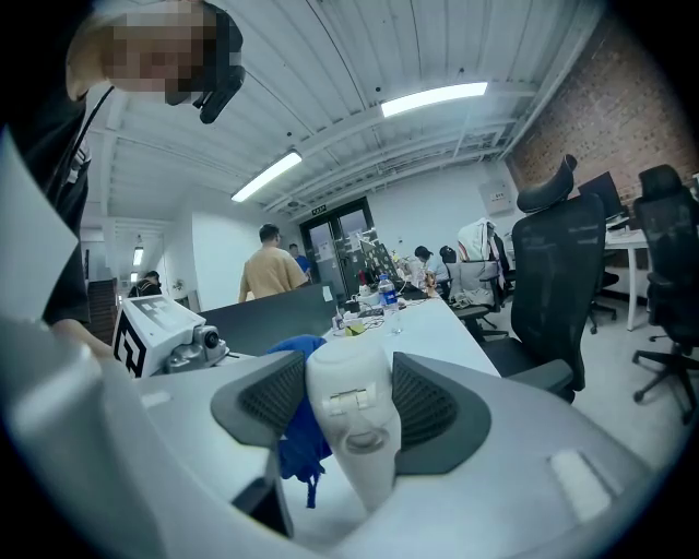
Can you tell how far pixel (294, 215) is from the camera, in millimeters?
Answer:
3805 mm
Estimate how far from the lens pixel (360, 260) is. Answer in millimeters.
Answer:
3716 mm
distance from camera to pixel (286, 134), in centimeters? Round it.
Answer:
163 cm
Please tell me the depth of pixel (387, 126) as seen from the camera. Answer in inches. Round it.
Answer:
71 in
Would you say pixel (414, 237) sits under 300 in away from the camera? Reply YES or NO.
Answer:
YES
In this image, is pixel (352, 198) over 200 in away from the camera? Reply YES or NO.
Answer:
NO
